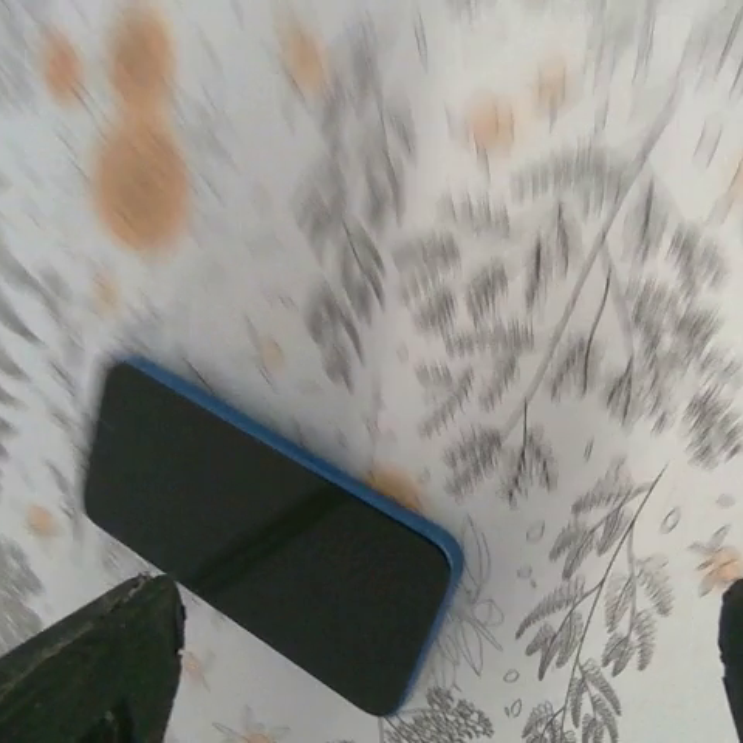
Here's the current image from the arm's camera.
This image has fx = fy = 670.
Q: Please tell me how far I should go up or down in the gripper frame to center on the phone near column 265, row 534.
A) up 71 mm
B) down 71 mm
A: B
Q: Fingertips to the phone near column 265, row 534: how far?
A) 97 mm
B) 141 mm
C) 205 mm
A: B
